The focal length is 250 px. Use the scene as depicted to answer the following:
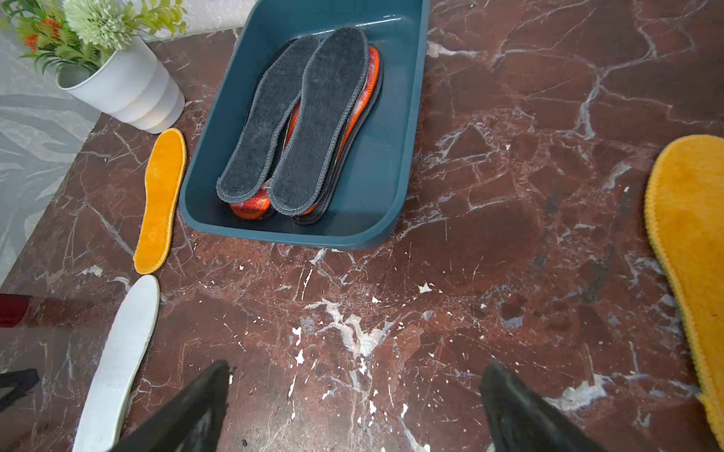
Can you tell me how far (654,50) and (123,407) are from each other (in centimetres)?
67.7

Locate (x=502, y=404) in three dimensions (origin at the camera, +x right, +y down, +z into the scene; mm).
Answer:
(48, 53, 82)

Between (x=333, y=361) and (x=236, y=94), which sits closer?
(x=333, y=361)

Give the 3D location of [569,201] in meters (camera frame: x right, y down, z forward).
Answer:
(0.201, -0.022, 0.236)

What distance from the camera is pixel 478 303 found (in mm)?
230

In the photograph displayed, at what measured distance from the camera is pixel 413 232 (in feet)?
0.877

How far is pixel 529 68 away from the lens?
291mm

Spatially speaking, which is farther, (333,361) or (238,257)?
(238,257)

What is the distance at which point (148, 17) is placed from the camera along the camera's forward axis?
1.139 feet

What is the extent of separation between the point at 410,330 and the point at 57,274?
557 mm

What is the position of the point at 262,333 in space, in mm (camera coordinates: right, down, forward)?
(-99, 109, 279)

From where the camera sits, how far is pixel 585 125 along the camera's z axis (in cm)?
25.4

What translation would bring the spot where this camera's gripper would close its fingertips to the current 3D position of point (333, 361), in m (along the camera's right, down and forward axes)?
(-0.020, 0.071, 0.154)

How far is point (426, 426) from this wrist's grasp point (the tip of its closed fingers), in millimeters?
168

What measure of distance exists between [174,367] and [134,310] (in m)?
0.101

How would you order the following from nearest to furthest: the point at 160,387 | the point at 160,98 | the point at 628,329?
the point at 628,329
the point at 160,387
the point at 160,98

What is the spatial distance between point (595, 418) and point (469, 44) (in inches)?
14.77

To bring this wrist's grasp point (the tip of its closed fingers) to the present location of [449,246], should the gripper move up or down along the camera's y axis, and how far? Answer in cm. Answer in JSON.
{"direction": "up", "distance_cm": 3.3}

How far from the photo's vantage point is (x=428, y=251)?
0.257m

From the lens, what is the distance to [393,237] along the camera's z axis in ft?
0.890

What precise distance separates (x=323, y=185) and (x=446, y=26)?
0.272 m

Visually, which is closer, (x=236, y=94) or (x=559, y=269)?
(x=559, y=269)

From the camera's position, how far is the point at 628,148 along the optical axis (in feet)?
0.775

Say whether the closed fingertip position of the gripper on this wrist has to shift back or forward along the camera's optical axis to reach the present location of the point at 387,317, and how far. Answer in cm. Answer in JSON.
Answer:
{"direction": "forward", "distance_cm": 15.3}

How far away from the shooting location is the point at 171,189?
388 millimetres

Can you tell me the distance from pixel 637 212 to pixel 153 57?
0.629m

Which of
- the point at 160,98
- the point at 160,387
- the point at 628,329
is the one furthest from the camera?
the point at 160,98
